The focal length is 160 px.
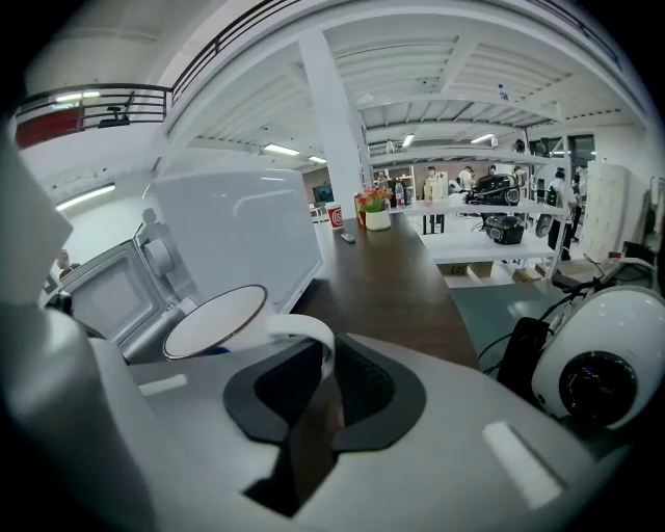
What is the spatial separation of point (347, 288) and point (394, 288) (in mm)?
95

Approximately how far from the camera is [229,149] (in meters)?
2.37

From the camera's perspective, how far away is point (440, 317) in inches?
7.86

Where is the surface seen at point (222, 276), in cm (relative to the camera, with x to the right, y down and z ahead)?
(-12.4, 1.8, 15.8)

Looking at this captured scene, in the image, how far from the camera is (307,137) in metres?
3.30

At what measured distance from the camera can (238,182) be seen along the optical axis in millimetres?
178

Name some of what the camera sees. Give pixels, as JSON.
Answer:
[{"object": "white ceramic cup", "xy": [213, 320]}]

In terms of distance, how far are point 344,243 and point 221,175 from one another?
0.47 meters

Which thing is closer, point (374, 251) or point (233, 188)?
point (233, 188)

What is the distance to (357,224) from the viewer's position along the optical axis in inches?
31.61

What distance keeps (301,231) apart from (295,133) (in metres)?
3.90

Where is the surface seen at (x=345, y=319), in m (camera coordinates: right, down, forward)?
(0.022, 0.095, 0.246)

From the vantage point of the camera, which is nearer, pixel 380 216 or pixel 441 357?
pixel 441 357

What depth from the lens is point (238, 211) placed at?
0.586 ft

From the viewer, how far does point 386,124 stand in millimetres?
1183

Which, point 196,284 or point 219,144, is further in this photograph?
point 219,144

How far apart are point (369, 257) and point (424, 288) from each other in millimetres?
194

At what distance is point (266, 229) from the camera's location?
228 mm
